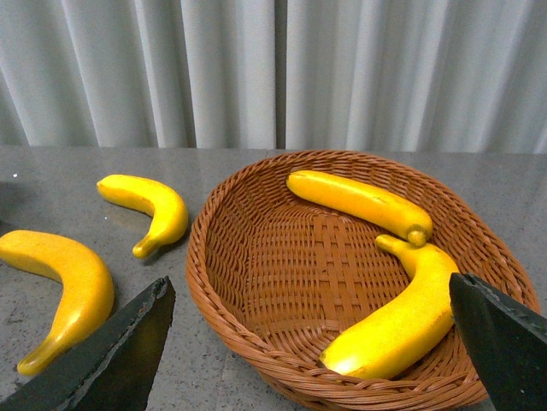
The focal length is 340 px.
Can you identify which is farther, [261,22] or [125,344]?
[261,22]

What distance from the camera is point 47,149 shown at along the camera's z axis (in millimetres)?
656

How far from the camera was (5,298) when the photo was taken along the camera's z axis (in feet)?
1.020

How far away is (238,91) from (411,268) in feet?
1.498

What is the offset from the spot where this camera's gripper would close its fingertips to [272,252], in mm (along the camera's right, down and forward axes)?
(-10, 21, 250)

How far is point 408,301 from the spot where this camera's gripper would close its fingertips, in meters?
0.171

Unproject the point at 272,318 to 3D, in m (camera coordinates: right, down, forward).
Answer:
(-0.001, 0.088, 0.275)

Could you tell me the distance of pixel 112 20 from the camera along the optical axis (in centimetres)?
56.4

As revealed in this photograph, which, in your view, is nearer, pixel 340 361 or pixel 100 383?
pixel 100 383

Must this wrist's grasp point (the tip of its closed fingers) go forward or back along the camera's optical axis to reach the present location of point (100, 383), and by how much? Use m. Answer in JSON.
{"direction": "back", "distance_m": 0.032}

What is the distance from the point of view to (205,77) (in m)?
0.591

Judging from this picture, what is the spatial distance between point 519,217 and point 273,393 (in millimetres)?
387

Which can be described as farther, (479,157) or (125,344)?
(479,157)

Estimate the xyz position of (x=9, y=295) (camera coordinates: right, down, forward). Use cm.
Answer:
(-24.5, 8.0, 31.3)

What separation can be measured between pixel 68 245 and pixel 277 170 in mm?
238

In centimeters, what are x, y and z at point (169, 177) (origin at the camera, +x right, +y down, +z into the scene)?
(-16.4, -5.0, 53.5)

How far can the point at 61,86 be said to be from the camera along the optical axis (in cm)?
63.1

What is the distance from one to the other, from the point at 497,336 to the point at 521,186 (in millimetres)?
538

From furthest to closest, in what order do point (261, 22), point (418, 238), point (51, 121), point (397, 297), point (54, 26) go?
point (51, 121) > point (54, 26) > point (261, 22) > point (418, 238) > point (397, 297)

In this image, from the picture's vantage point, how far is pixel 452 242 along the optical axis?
316 millimetres

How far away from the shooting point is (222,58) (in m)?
0.592

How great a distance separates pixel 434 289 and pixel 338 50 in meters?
0.465

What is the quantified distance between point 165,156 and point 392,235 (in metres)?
0.428

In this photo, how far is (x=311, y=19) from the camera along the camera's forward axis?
0.542 metres

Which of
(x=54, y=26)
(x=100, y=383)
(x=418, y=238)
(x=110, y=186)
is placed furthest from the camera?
(x=54, y=26)

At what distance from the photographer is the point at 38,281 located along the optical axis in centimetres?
33.0

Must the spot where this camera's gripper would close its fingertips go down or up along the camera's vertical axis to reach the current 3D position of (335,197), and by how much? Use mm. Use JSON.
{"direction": "up", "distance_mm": 37}
